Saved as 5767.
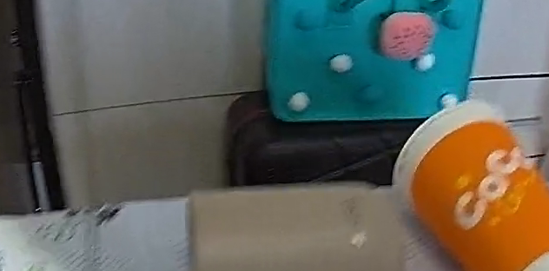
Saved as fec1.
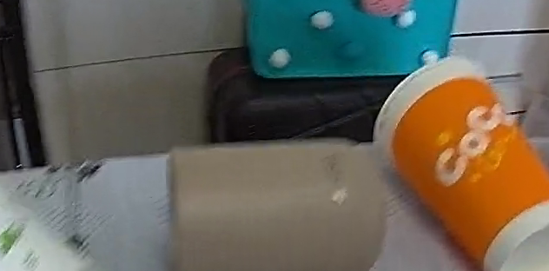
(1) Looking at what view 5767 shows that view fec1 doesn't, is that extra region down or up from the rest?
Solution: up
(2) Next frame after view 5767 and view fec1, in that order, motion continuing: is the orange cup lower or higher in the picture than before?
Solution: higher
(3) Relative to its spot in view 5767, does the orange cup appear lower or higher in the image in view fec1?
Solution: higher
